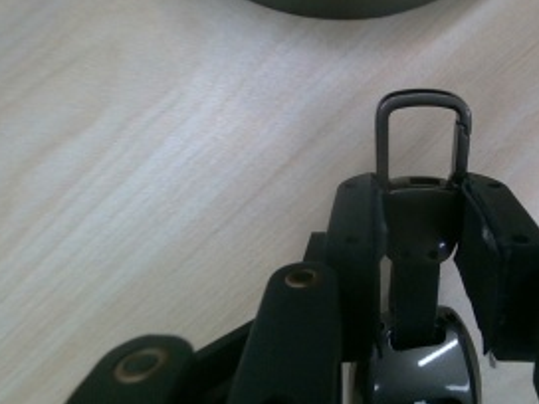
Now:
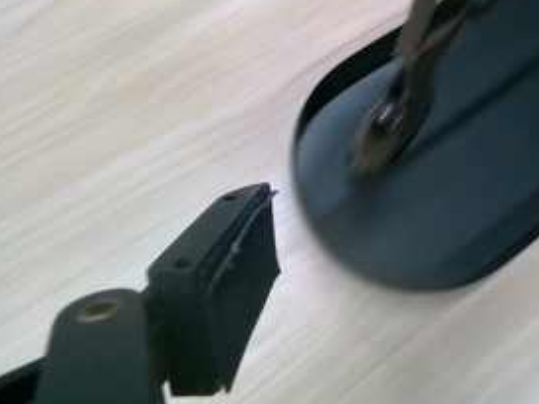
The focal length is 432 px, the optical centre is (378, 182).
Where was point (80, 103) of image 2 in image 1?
out of view
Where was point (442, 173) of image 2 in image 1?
out of view
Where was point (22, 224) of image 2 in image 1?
out of view
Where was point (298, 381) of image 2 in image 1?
[163, 190]
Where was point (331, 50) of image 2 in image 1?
out of view
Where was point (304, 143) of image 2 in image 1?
out of view
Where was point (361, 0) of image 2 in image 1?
out of view
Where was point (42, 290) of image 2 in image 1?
out of view
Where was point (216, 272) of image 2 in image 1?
on the gripper
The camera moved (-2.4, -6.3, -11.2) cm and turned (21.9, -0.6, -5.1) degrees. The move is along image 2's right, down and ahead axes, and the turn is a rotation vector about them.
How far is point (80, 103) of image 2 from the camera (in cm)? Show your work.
In image 1: out of view, so can't triangulate
Depth by eye: about 26.1 cm
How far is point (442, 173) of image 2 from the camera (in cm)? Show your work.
In image 1: out of view, so can't triangulate
Depth by eye: about 28.1 cm
